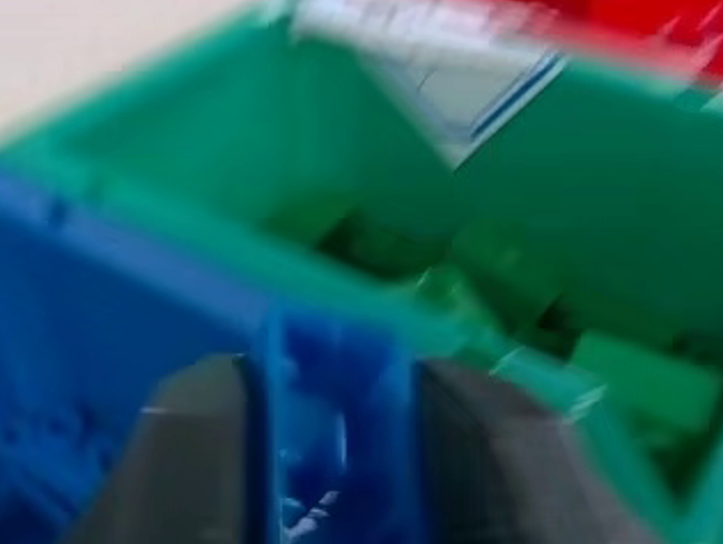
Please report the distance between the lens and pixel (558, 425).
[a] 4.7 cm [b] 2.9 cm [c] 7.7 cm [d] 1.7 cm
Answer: c
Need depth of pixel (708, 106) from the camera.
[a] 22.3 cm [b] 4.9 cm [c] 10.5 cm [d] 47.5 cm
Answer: a
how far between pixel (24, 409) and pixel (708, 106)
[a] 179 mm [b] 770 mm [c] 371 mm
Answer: a
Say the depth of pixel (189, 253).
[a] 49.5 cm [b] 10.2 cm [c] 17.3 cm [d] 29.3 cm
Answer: c
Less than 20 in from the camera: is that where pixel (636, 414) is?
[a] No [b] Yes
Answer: b
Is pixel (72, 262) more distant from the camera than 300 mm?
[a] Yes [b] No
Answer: b
